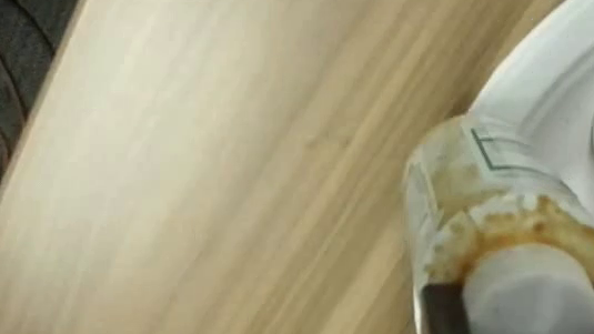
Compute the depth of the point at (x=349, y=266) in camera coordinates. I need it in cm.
Estimated at 27.7cm.

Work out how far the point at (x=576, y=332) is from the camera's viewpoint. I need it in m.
Somewhere near 0.147m.

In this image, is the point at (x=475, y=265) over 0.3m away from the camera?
nope

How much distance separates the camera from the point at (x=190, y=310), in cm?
28.9cm from the camera.

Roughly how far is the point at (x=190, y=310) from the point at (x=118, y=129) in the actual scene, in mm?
My estimate is 67mm.

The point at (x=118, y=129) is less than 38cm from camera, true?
yep

